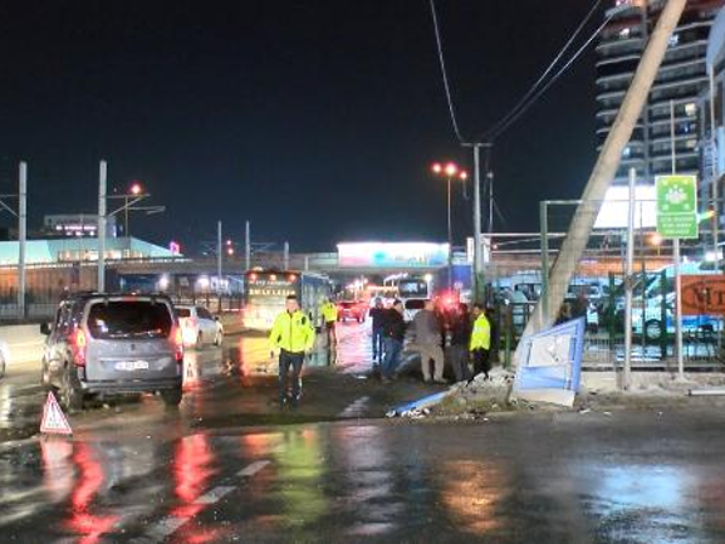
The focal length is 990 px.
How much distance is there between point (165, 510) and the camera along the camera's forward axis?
7.71 m

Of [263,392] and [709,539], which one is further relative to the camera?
[263,392]

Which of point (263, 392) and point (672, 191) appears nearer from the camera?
point (672, 191)

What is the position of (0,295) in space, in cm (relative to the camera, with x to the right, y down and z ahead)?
(-1398, 92, 3758)

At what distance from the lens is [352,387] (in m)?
17.8

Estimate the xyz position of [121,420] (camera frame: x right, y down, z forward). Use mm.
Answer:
(-3379, 2077, 13691)

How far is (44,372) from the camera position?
54.5 ft

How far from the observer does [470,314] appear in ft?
59.3

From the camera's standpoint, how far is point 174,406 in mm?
15109

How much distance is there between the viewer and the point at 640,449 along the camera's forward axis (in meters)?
10.2

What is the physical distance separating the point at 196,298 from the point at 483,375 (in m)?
56.9

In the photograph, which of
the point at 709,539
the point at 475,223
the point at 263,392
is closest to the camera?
the point at 709,539

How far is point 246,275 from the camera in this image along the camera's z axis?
4539 cm

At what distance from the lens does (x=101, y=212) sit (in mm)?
39679

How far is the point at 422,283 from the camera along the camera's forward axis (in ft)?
222

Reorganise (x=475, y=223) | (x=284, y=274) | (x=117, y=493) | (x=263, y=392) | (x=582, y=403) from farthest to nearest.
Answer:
(x=284, y=274)
(x=475, y=223)
(x=263, y=392)
(x=582, y=403)
(x=117, y=493)

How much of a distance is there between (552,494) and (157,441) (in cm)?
527

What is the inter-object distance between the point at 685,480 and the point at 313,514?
3.36 meters

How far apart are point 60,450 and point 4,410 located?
15.2 feet

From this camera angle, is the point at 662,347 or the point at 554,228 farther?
the point at 554,228

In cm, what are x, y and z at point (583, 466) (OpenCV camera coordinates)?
(206, 182, 930)

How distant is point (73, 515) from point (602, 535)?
3943 mm

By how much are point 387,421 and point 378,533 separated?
19.6 feet
